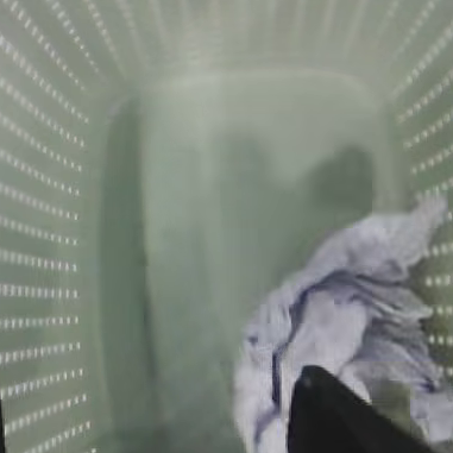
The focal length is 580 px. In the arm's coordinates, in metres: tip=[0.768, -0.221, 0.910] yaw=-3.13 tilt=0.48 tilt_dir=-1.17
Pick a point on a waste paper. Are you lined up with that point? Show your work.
Waste paper: at (346, 322)
Going straight down, the gripper lands at: (189, 331)
Offset right in the picture ≈ 0.056 m
Offset up in the picture ≈ 0.005 m
Picture right, in the arm's axes = (cos(yaw), sin(yaw)) = (cos(-3.13), sin(-3.13)) = (-1.000, -0.012)
Picture up, in the arm's axes = (-sin(yaw), cos(yaw)) = (0.012, -1.000)
Move = offset right × picture right + offset up × picture up = 0.056 × (-1.000, -0.012) + 0.005 × (0.012, -1.000) = (-0.056, -0.006) m
New position = tip + move = (0.768, -0.221) + (-0.056, -0.006) = (0.712, -0.227) m
Distance to move = √((-0.056)² + (-0.006)²) = 0.056 m
Lined up (within 0.02 m)? 0.056 ≥ 0.02, so no
